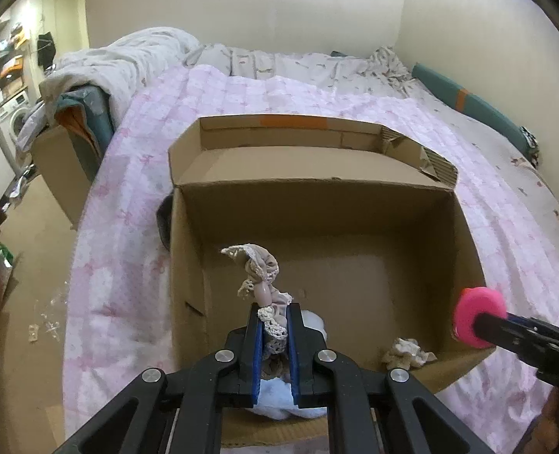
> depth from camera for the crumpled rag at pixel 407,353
18.5 cm
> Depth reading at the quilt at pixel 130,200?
29.3 cm
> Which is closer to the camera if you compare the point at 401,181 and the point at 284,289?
The point at 401,181
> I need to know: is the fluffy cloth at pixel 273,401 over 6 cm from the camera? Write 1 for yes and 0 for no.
1
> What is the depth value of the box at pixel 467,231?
19.6 cm
